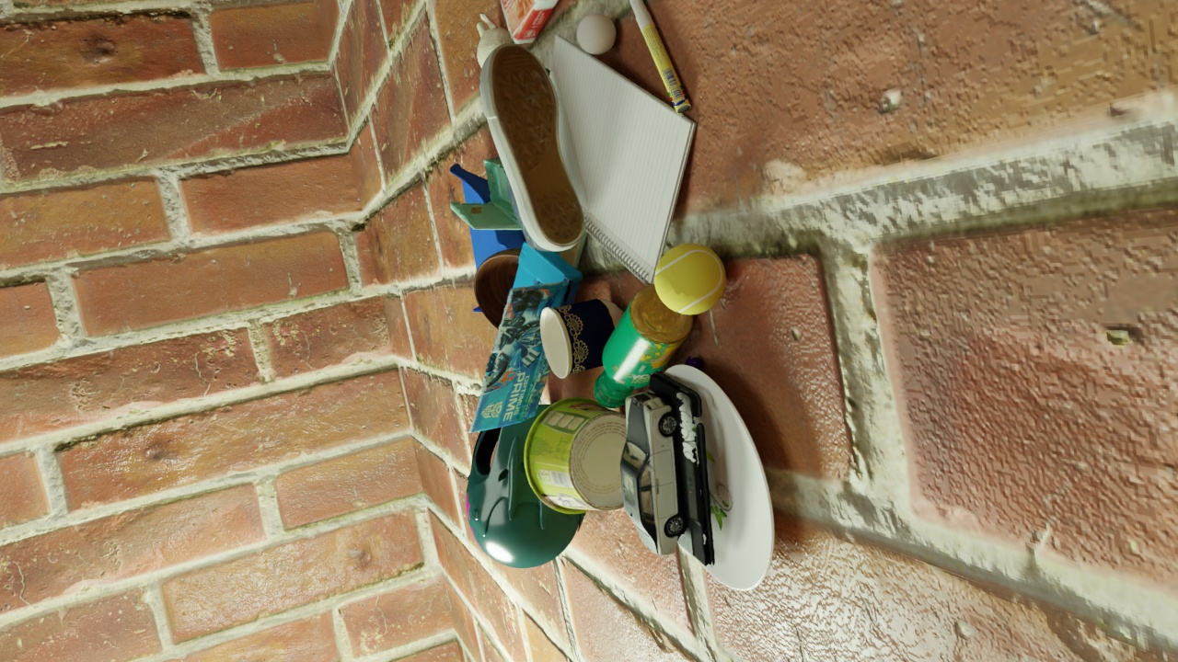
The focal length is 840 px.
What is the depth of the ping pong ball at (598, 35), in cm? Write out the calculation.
Opposite edges: (595, 14), (595, 56)
Physical size across the line of sight ≈ 4.3 cm
Size in pixels = 56 − 14 = 42 px
Distance = focal length × physical size ÷ size in pixels = 840 × 4.3 ÷ 42 = 86.0 cm
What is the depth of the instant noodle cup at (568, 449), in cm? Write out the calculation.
Opposite edges: (572, 397), (572, 514)
Physical size across the line of sight ≈ 14.3 cm
Size in pixels = 514 − 397 = 117 px
Distance = focal length × physical size ÷ size in pixels = 840 × 14.3 ÷ 117 = 102.7 cm
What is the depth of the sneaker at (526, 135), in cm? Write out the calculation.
Opposite edges: (505, 44), (557, 252)
Physical size across the line of sight ≈ 23.8 cm
Size in pixels = √((557 − 505)² + (252 − 44)²) = 214 px
Distance = focal length × physical size ÷ size in pixels = 840 × 23.8 ÷ 214 = 93.4 cm
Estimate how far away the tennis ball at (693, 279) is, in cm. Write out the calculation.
Opposite edges: (653, 279), (726, 279)
Physical size across the line of sight ≈ 6.7 cm
Size in pixels = 726 − 653 = 73 px
Distance = focal length × physical size ÷ size in pixels = 840 × 6.7 ÷ 73 = 77.1 cm
